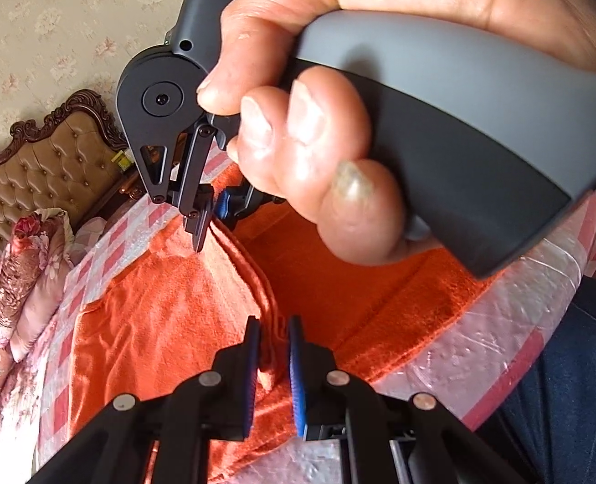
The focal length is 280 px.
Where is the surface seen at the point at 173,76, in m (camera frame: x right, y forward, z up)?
(-0.050, 0.095, 0.070)

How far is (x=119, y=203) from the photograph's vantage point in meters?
1.260

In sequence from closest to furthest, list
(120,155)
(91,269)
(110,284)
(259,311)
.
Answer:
(259,311), (110,284), (91,269), (120,155)

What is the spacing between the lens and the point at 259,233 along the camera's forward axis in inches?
7.71

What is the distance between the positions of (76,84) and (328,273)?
1.671 metres

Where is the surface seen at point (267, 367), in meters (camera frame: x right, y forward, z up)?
(-0.012, 0.109, -0.052)

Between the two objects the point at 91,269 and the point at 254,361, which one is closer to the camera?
the point at 254,361

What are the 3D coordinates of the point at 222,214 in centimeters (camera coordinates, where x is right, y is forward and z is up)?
(-4.9, 18.0, 1.8)

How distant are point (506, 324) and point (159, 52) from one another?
18.2 cm

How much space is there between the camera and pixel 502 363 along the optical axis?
84mm

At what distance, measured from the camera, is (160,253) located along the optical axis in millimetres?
235

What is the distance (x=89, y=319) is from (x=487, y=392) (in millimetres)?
309

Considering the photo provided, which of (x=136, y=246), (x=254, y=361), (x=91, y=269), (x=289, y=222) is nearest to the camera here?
(x=254, y=361)

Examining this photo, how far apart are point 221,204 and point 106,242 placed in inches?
17.13

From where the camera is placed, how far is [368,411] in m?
0.063

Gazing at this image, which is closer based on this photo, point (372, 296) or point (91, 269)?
point (372, 296)

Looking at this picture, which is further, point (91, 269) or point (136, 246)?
point (91, 269)

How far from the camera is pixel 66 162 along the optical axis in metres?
1.054

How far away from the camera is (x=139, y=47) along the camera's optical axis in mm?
1061

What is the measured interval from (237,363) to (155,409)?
31 mm

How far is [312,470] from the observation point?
9.2 cm

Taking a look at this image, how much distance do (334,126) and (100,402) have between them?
23.1 cm

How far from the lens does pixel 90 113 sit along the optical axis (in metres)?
1.034
